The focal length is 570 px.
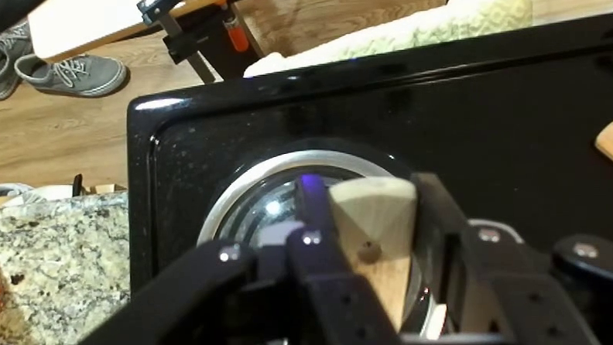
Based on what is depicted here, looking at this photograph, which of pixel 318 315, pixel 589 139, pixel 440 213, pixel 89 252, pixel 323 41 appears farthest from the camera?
pixel 323 41

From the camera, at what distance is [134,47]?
1.468 meters

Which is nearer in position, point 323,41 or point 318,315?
point 318,315

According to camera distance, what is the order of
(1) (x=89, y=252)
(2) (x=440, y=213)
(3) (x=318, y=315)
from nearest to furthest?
1. (3) (x=318, y=315)
2. (2) (x=440, y=213)
3. (1) (x=89, y=252)

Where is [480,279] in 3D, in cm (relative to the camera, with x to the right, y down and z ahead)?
(3.5, 2.2, 12.0)

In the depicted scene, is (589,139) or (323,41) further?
(323,41)

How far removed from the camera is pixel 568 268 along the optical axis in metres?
0.125

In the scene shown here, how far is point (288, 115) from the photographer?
1.423 feet

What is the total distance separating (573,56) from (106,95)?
1.270 metres

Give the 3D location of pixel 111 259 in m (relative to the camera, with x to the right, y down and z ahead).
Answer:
(-0.172, 0.077, 0.491)

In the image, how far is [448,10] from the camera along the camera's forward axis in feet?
1.630

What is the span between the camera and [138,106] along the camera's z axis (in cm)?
44.9

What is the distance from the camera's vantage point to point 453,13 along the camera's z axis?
49.5 cm

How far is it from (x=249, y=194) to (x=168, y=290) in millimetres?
305

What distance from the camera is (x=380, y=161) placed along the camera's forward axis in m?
0.412

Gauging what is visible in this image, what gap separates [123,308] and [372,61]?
35.3 cm

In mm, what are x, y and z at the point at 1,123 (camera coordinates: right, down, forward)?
(-829, -134, 1487)

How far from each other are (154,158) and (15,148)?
121.5 centimetres

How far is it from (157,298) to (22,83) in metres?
1.608

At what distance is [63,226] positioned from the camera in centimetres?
50.5

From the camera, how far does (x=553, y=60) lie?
0.412 meters

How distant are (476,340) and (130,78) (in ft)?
4.805
